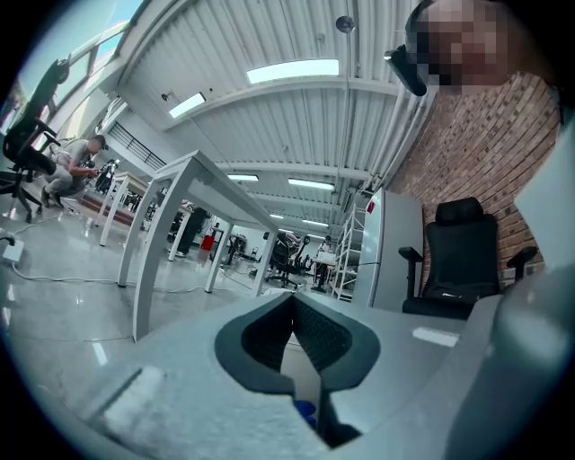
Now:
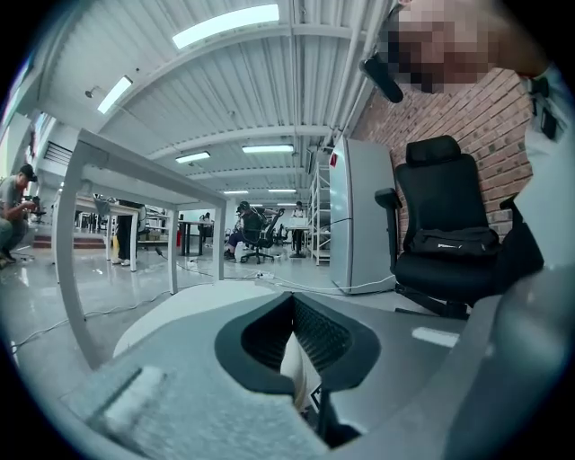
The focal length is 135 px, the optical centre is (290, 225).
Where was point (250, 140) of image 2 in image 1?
[296, 174]
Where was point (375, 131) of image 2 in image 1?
[411, 184]
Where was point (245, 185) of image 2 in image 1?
[282, 211]
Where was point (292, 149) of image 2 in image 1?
[332, 188]
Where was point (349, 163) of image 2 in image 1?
[384, 213]
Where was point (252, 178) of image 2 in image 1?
[290, 206]
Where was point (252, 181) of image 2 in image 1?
[289, 209]
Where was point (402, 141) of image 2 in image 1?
[434, 197]
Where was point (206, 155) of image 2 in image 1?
[254, 178]
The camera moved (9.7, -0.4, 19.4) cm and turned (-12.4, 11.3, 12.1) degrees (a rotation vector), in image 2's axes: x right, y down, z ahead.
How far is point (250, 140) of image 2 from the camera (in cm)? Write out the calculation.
Same point in image 1: (296, 174)
Lens distortion: too large to triangulate
Depth by eye ≈ 298.0 cm
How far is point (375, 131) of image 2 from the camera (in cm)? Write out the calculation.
Same point in image 1: (411, 184)
Lens distortion: too large to triangulate
Depth by eye ≈ 140.0 cm
